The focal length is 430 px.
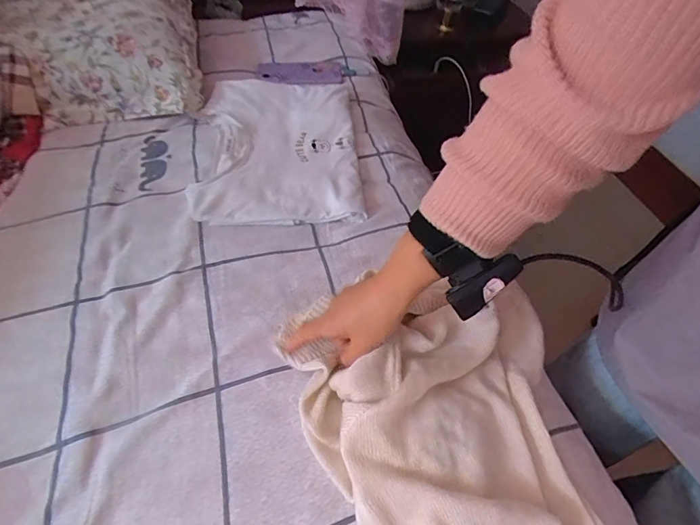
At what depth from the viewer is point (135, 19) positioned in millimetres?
718

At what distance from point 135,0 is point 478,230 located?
0.793 m

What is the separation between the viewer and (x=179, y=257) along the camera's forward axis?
527 millimetres

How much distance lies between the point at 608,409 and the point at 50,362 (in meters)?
0.648

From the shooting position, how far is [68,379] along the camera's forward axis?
43.4 cm

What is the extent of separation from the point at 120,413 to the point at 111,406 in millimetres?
12

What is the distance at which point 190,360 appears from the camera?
0.451m

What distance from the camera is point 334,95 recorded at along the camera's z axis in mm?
758

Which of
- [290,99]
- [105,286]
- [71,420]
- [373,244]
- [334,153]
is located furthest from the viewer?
[290,99]

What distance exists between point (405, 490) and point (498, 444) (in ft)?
0.351

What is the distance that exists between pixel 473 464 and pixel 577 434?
0.160m

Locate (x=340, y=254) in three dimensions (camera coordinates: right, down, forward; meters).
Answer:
(-0.013, -0.011, 0.564)

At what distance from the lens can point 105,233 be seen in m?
0.554

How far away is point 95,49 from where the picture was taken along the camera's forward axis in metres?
0.666

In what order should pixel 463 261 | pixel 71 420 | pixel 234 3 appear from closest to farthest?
pixel 463 261
pixel 71 420
pixel 234 3

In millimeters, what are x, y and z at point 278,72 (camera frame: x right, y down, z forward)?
(-138, -369, 833)

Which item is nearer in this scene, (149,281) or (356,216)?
(149,281)

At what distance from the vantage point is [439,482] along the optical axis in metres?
0.372

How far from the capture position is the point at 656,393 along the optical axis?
1.504 ft

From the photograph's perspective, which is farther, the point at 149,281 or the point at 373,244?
the point at 373,244

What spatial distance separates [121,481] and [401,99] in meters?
0.982

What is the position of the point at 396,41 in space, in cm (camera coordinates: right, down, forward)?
(10.1, -48.2, 93.6)

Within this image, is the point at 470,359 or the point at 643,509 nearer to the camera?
the point at 470,359
